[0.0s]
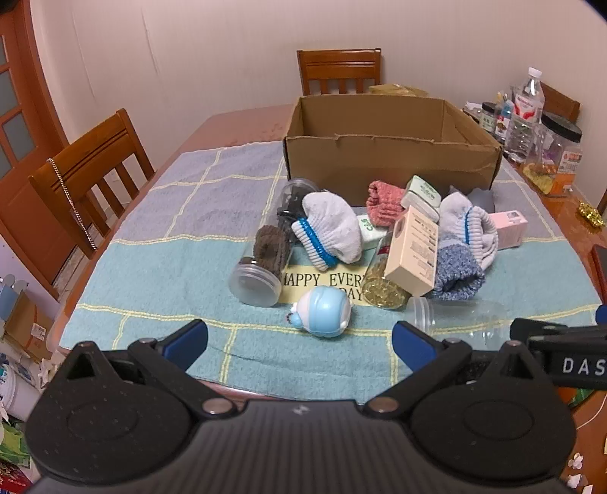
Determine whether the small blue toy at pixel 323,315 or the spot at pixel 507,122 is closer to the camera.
small blue toy at pixel 323,315
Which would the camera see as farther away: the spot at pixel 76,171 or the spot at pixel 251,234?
spot at pixel 76,171
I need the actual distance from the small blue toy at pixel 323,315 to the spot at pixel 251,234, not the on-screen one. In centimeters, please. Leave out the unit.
17.8
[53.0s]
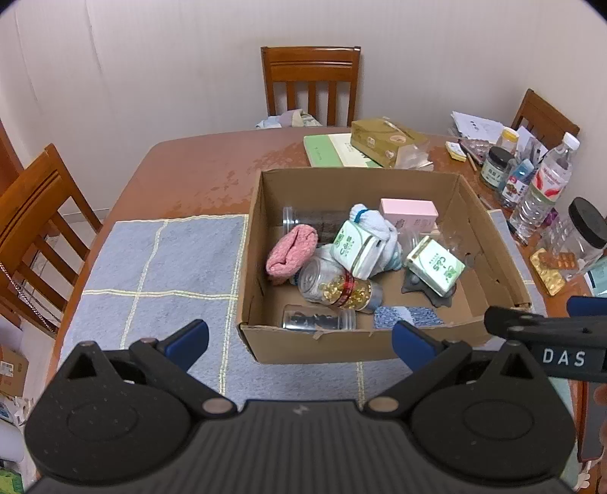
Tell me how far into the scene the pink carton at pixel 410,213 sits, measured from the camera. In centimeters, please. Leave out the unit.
35.8
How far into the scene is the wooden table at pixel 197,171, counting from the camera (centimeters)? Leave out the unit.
54.2
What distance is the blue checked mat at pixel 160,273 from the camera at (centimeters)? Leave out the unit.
37.7
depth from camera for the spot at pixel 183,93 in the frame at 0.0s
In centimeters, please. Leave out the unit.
124.7
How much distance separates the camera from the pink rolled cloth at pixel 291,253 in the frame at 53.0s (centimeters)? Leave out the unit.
30.2
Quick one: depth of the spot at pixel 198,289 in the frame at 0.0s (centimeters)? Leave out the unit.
30.9
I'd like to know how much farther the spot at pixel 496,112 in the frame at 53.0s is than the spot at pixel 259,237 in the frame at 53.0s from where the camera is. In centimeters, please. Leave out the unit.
69.8
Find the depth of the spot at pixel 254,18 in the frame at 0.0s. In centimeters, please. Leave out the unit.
96.0
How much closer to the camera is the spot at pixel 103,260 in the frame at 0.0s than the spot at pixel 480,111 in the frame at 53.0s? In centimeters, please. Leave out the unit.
69.6
